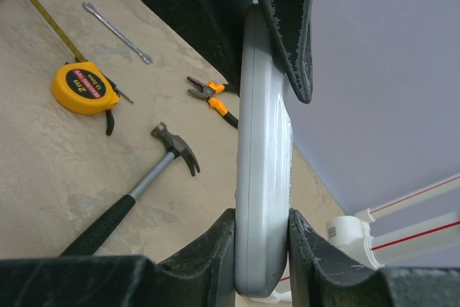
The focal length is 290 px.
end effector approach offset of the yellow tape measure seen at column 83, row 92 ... 18.9cm
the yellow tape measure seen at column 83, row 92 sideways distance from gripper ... Left 19.7cm
